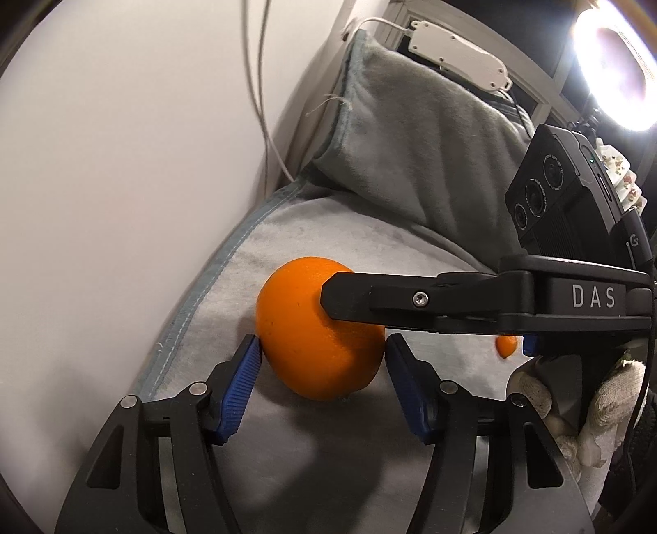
Question: i need the depth for the grey blanket at (320, 230)
No need to be exact.
Answer: 10 inches

Question: The large orange at (316, 341) — depth? No need to be exact.
Answer: 4 inches

Question: The much smaller orange fruit at (506, 347) is how far from the camera? No need to be exact.
Answer: 8 inches

Question: Depth-wise, how much farther is pixel (291, 242) than pixel (461, 320)? No need to be exact.
Answer: 6 inches

